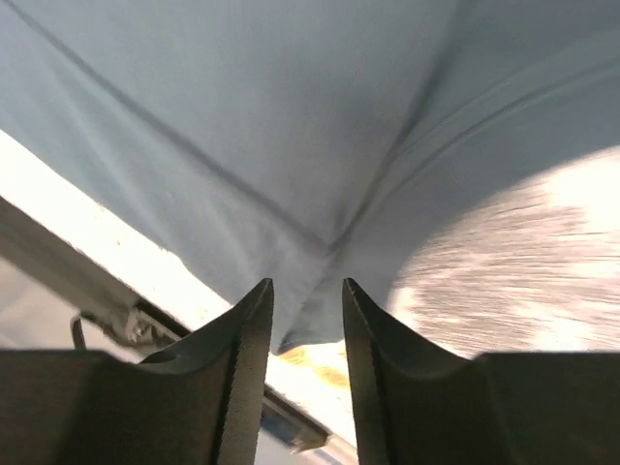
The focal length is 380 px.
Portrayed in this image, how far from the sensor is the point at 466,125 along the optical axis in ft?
0.41

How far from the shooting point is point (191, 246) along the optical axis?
229mm

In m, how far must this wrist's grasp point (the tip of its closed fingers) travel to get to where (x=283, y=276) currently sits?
0.07

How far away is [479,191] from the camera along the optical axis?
13.6 cm

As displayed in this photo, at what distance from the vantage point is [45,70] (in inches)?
7.21

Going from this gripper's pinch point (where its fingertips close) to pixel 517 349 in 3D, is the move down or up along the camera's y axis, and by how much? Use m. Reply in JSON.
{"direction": "down", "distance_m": 0.034}

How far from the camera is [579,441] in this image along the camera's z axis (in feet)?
0.10

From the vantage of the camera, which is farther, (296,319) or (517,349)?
(296,319)

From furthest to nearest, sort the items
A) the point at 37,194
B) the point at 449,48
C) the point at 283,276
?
the point at 37,194
the point at 283,276
the point at 449,48

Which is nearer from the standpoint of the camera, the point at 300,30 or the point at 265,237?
the point at 300,30

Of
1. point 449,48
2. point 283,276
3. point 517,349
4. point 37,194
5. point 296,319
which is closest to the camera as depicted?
point 449,48

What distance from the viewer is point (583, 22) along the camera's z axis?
3.79 inches

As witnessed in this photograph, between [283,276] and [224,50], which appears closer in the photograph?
[224,50]

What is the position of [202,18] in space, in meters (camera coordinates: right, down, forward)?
(-0.039, -0.079, 0.136)

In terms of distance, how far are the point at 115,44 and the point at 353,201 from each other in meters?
0.12

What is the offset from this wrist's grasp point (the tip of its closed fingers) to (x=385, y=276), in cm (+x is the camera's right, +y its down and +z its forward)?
(3.7, 0.0, 3.2)

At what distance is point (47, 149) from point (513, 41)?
0.25 metres

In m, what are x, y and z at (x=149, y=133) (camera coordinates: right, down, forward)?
(-0.078, -0.050, 0.183)

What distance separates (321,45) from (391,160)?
0.05 m

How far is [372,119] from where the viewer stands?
0.14 meters

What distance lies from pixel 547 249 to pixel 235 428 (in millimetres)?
124

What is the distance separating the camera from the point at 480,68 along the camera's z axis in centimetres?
11.2

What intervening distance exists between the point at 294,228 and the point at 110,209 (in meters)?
0.13

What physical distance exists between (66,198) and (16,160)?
0.126ft

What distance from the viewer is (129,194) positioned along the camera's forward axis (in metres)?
0.22

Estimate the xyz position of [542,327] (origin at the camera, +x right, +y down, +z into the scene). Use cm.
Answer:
(10.1, 3.9, 16.3)

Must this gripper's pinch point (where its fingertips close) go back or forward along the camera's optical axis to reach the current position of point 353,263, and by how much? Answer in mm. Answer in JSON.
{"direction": "forward", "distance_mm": 34}
